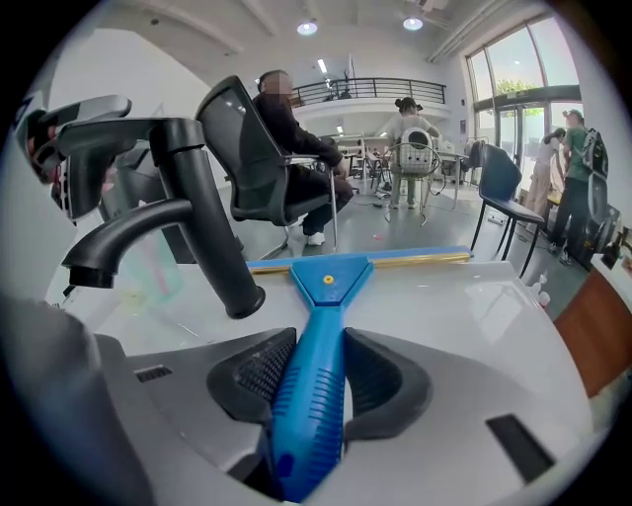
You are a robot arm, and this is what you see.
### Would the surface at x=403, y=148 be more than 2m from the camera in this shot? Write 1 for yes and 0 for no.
0

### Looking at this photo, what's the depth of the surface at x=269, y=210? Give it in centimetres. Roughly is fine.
It's roughly 63cm from the lens.

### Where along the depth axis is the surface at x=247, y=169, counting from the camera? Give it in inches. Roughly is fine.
The surface at x=247, y=169 sits about 24in away.

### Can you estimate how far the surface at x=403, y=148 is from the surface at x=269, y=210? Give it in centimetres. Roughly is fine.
132cm

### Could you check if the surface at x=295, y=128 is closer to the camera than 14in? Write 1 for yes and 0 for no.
0

